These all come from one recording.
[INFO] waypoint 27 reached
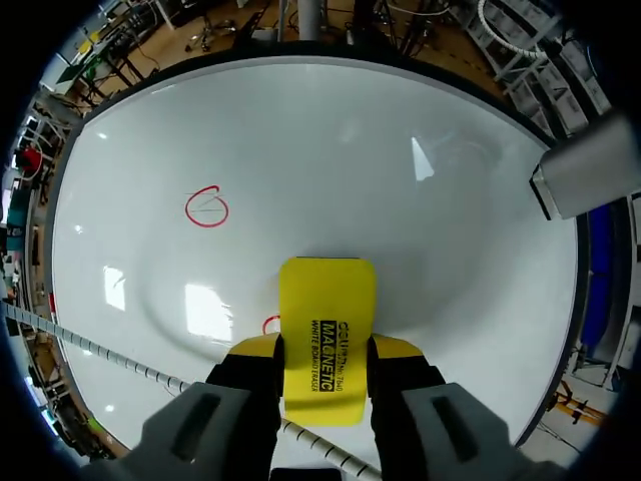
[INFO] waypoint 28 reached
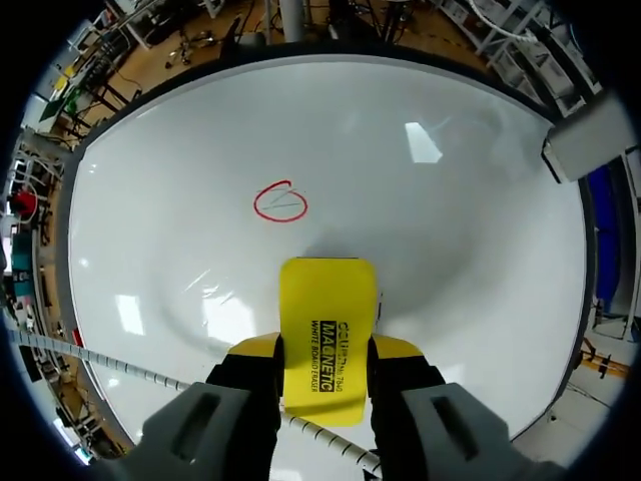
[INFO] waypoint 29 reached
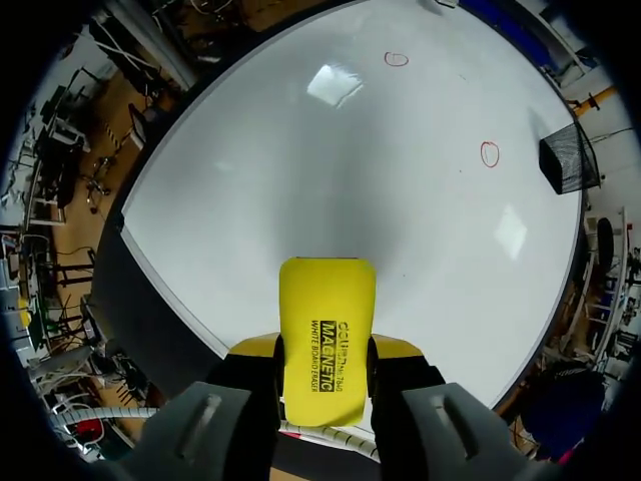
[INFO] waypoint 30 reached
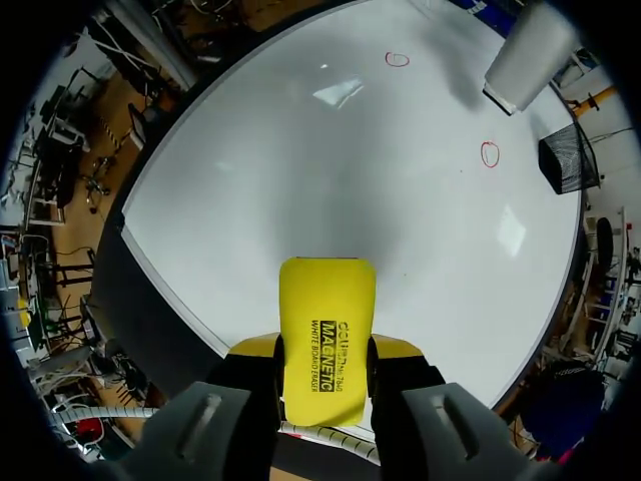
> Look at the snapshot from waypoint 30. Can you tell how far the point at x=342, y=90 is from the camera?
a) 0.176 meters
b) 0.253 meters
a
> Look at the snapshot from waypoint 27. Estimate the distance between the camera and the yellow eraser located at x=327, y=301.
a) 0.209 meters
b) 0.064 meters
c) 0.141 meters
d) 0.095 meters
d
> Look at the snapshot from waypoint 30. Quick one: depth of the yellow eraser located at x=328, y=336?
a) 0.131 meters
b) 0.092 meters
b
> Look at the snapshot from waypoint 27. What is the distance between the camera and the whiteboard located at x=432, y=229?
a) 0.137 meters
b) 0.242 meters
a
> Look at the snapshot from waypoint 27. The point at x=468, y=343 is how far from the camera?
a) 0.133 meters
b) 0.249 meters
a
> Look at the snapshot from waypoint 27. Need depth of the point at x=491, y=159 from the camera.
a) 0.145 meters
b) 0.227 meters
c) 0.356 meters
a
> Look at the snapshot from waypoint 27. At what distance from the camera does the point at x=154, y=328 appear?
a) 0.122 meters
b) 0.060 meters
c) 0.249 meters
a
